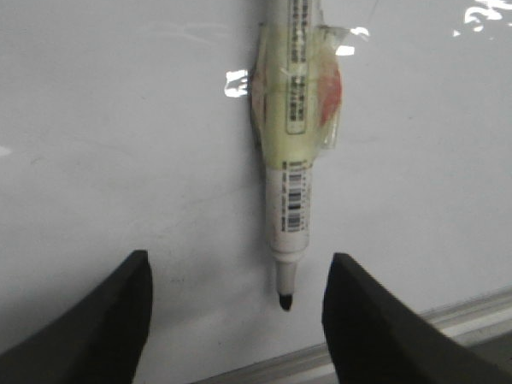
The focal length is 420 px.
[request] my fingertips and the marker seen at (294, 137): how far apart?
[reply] 4.4 cm
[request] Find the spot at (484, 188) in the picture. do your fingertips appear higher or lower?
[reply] lower
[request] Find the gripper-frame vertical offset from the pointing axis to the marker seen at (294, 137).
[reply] up 3.5 cm
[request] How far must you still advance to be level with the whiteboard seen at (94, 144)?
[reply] 4.1 cm
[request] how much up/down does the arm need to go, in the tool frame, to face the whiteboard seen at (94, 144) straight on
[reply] up 2.6 cm
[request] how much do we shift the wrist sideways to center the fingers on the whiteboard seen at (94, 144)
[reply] left 4.9 cm
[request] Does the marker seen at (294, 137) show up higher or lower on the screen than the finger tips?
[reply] higher
